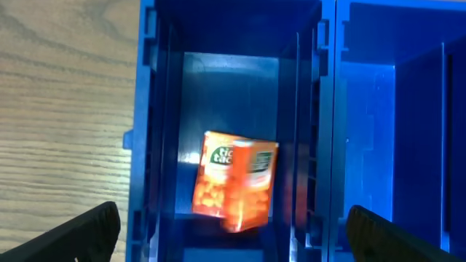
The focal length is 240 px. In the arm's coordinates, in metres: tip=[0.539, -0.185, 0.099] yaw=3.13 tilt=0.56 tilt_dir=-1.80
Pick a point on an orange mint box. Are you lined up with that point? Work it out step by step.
Orange mint box: at (234, 181)
Where the gripper would land: (221, 189)
Error right in the picture: about 0.010 m
Error up in the picture: about 0.006 m
Picture right, in the arm's axes = (cos(yaw), sin(yaw)) = (cos(3.13), sin(3.13)) = (-1.000, 0.012)
Picture up, in the arm's axes = (-sin(yaw), cos(yaw)) = (-0.012, -1.000)
Move = error right * picture right + error up * picture up = 0.010 * (-1.000, 0.012) + 0.006 * (-0.012, -1.000) = (-0.010, -0.006) m
Target = tip + move = (0.539, -0.185) + (-0.010, -0.006) = (0.529, -0.191) m
Distance to move = sqrt((-0.010)^2 + (-0.006)^2) = 0.012 m
Lined up (within 0.02 m)? 0.012 < 0.02, so yes
